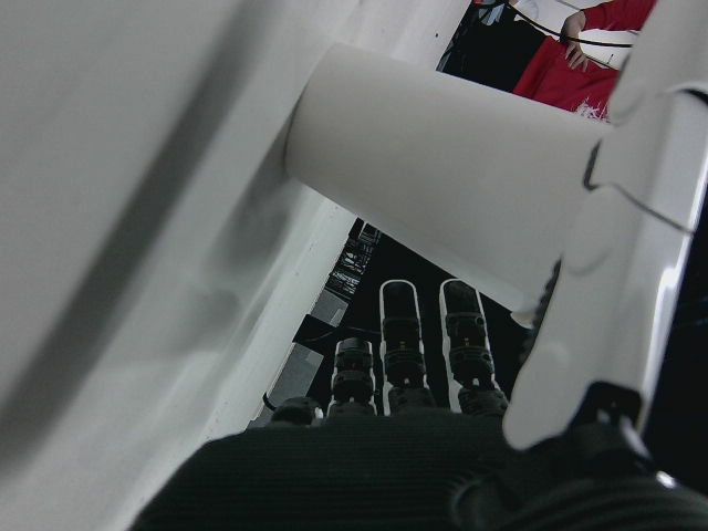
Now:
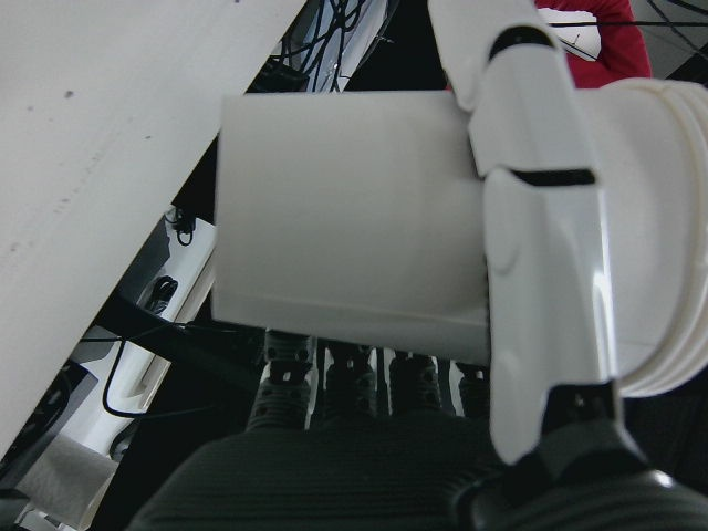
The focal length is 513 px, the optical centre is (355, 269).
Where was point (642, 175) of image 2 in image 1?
out of view
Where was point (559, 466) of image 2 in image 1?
on the gripper
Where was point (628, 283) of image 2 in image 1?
out of view
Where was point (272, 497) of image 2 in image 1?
on the gripper
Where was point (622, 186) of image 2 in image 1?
out of view
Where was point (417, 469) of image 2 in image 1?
on the gripper
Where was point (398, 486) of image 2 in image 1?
on the gripper
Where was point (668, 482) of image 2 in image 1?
on the gripper
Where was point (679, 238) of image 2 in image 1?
out of view
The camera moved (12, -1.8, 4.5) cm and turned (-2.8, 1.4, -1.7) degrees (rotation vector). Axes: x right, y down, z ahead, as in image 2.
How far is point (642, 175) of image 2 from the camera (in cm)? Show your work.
Match in image 1: out of view, so can't triangulate
Estimated depth ≈ 10.5 cm
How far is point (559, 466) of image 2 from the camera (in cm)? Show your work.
Match in image 1: it moves with the camera, so can't triangulate
Estimated depth ≈ 7.5 cm
